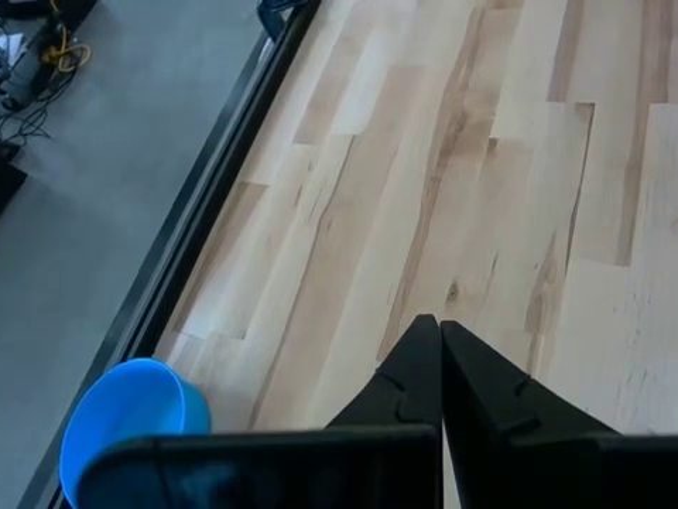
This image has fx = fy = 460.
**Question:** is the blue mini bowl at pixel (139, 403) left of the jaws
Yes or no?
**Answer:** yes

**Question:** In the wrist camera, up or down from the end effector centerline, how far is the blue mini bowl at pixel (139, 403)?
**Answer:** 204 millimetres down

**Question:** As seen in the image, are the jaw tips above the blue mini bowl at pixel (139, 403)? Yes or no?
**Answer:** yes

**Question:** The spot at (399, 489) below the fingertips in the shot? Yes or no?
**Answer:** yes

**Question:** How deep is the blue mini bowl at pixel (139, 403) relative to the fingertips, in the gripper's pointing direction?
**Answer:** 239 millimetres

